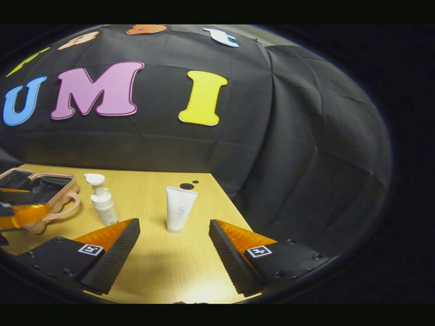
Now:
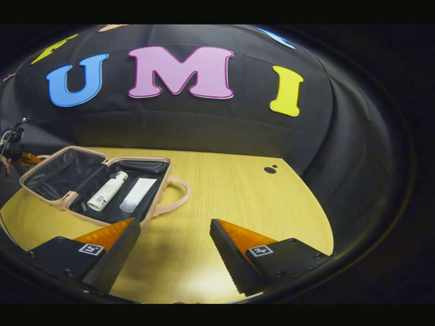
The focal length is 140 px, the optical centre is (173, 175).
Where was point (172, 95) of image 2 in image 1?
[82, 116]
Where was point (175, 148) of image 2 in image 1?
[96, 167]
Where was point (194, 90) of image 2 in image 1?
[100, 109]
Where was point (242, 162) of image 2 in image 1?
[159, 175]
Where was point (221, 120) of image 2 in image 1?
[129, 133]
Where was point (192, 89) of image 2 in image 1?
[98, 109]
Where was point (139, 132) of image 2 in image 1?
[66, 152]
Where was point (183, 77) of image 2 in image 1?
[92, 97]
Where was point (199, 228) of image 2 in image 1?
hidden
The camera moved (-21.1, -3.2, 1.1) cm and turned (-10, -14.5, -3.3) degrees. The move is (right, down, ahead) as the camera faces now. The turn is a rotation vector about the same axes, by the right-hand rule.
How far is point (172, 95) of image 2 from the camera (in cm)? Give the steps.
In image 1: (82, 116)
Lens distortion: too large to triangulate
Estimated depth ≈ 39.5 cm
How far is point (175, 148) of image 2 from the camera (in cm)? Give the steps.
In image 1: (96, 167)
Lens distortion: too large to triangulate
Estimated depth ≈ 59.9 cm
